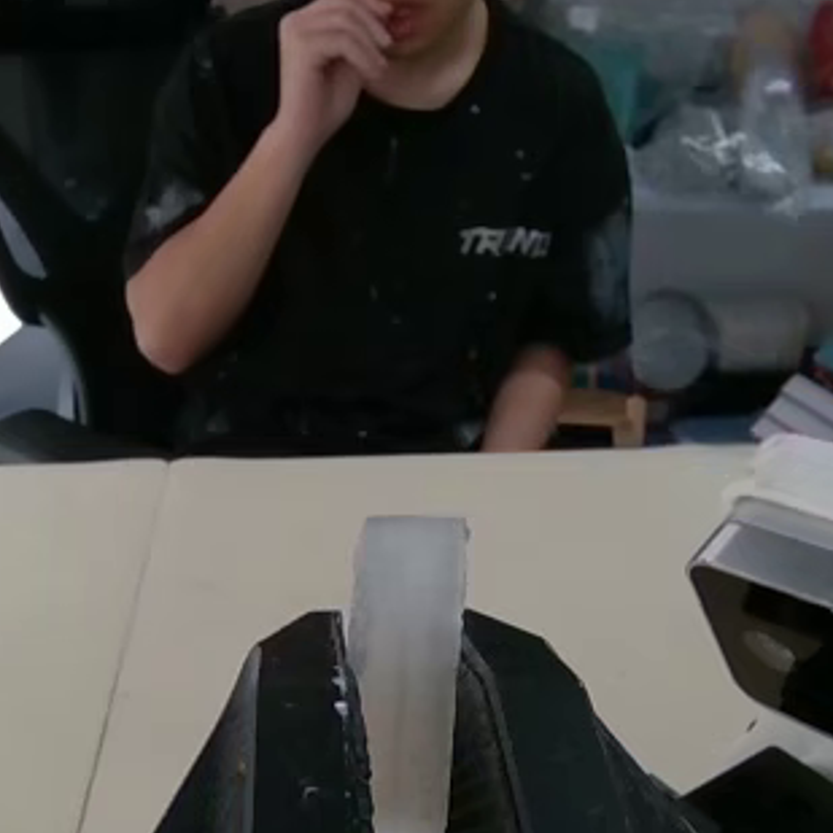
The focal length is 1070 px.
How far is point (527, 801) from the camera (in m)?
0.068
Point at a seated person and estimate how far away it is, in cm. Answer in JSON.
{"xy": [378, 214], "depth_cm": 88.9}
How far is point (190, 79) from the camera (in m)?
0.850
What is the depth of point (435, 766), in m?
0.088
